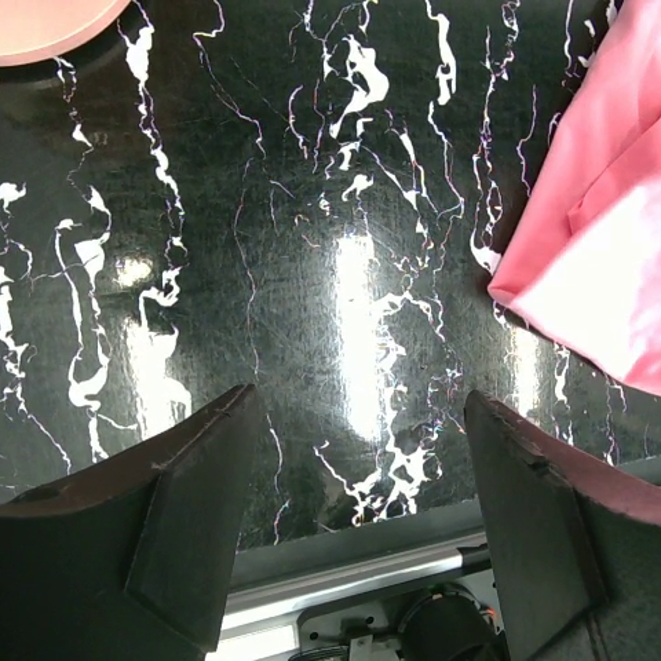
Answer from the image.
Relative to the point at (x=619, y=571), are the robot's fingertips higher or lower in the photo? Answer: Higher
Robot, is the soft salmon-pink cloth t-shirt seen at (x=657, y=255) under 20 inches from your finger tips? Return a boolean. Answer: True
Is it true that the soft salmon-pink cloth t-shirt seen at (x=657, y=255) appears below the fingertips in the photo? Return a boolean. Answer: False
